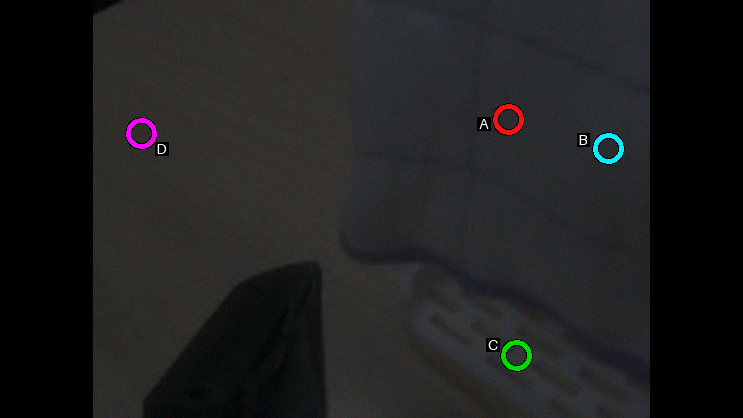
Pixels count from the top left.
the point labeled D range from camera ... 47.7 centimetres
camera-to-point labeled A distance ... 20.0 centimetres
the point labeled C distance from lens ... 30.0 centimetres
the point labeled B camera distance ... 18.2 centimetres
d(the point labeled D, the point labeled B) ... 35.2 centimetres
